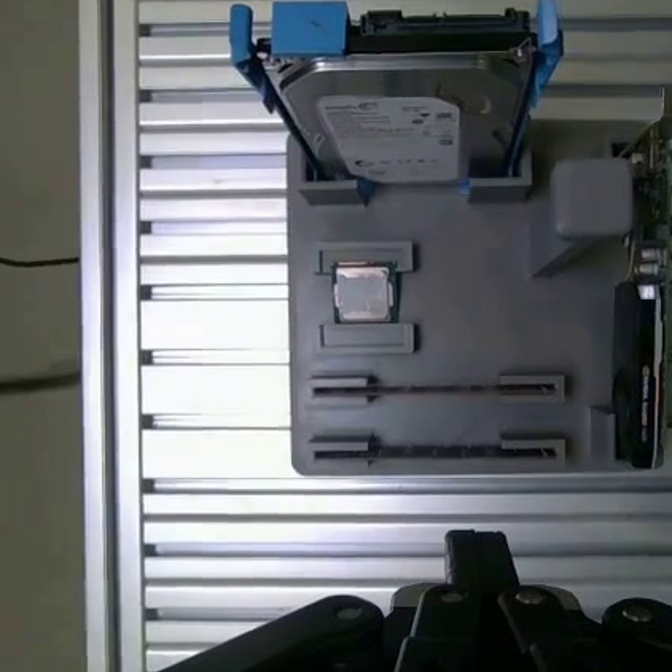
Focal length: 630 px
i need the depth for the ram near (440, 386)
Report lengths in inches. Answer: 14.6 in
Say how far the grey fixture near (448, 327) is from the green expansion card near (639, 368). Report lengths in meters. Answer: 0.116 m
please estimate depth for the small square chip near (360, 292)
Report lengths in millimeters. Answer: 362 mm
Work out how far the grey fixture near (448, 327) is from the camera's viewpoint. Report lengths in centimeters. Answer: 37.0 cm
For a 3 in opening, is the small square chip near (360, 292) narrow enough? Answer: Yes
